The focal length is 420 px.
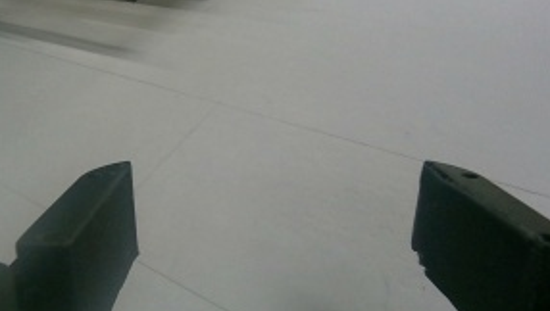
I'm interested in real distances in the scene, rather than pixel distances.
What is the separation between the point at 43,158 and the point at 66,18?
161 mm

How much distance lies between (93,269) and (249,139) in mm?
130

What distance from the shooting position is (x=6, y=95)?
9.46 inches

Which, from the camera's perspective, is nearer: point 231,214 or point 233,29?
point 231,214

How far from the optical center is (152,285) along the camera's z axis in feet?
0.478

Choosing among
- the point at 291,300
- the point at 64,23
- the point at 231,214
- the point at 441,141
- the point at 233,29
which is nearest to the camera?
the point at 291,300

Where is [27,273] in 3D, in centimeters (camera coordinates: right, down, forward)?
(-3.9, 1.9, 6.2)

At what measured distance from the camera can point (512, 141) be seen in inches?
7.25

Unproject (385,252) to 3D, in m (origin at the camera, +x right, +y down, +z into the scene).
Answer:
(0.038, 0.034, 0.150)

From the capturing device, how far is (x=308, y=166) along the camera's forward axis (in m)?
0.182

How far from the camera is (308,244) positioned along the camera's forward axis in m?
0.154

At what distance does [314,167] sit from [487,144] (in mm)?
73

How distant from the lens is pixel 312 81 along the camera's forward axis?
0.225 meters

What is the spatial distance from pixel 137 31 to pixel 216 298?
210 mm

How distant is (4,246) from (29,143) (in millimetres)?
65

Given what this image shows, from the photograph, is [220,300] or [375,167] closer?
[220,300]

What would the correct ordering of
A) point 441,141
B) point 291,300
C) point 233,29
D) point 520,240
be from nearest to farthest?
point 520,240, point 291,300, point 441,141, point 233,29

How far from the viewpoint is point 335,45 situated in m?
0.248

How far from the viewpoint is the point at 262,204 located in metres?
0.169

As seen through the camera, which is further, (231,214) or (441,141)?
(441,141)

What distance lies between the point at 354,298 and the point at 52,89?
0.208 m

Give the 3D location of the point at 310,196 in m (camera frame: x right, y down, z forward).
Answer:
(0.014, 0.017, 0.170)

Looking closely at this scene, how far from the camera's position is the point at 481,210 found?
3.15 inches
